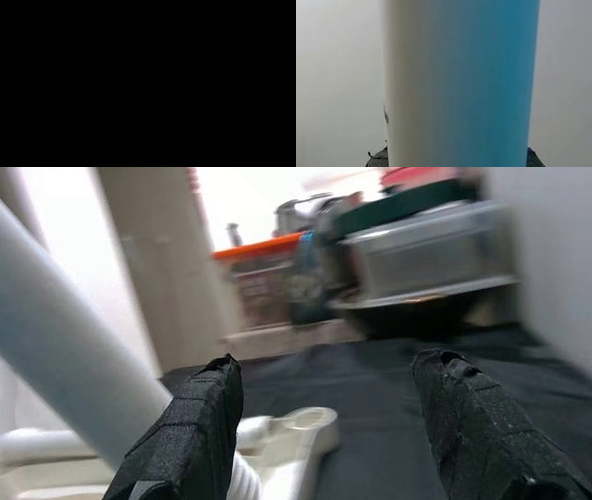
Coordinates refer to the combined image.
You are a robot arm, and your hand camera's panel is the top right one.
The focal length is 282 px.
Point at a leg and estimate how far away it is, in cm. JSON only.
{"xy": [460, 113], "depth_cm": 5.5}
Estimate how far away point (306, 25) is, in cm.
75.2
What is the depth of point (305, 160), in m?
0.801
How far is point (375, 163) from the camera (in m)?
0.078
